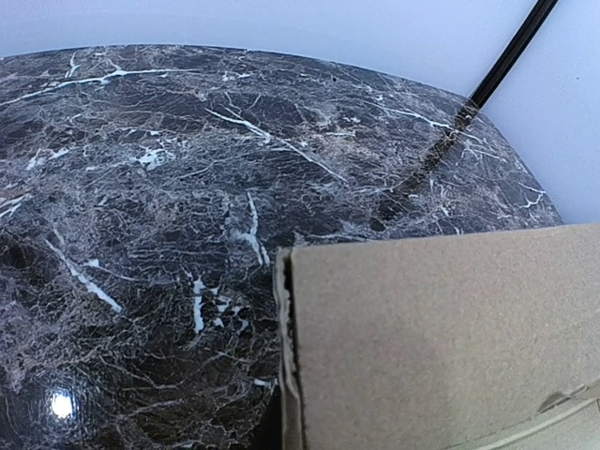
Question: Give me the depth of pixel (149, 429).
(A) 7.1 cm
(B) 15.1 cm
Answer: B

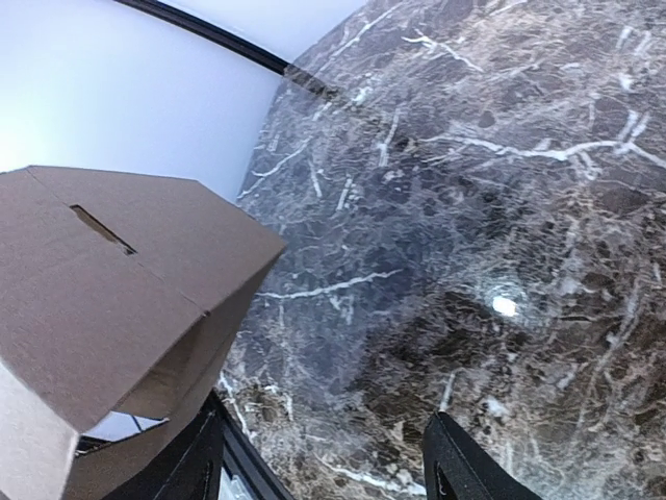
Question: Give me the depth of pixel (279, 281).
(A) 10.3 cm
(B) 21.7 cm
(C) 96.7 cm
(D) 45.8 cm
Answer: D

